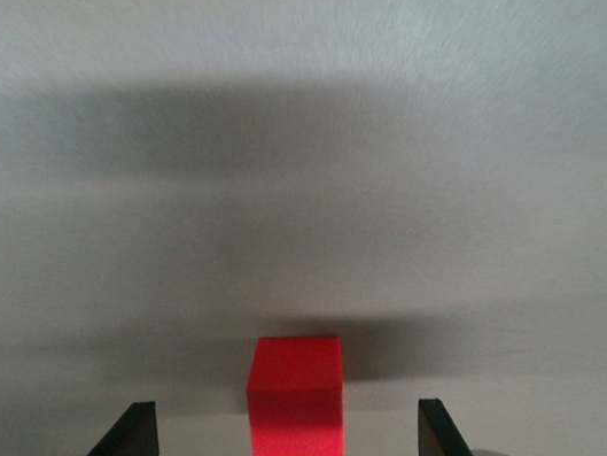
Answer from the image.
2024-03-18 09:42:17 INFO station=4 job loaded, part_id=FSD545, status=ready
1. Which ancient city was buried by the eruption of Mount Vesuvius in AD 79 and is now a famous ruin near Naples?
The city was Pompeii.
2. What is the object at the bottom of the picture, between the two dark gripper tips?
A red block
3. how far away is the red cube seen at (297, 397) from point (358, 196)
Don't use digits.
Eight centimetres.
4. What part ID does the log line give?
The part ID is FSD545.
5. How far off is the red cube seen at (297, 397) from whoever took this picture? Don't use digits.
Fifteen centimetres.
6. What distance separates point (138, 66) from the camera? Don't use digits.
Fifteen centimetres.
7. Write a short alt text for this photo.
Red block between dark gripper fingers
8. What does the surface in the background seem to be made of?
It looks like brushed metal.
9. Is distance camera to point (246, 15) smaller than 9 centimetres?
Nope.
